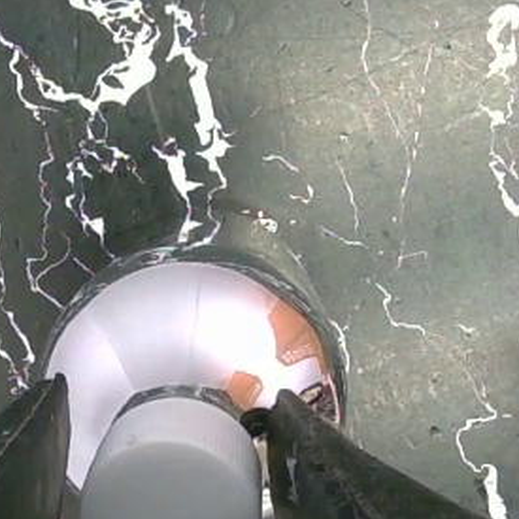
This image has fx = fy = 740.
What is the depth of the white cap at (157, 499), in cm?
12.1
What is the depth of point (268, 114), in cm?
26.6
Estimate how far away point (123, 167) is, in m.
0.274
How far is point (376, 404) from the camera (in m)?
0.285
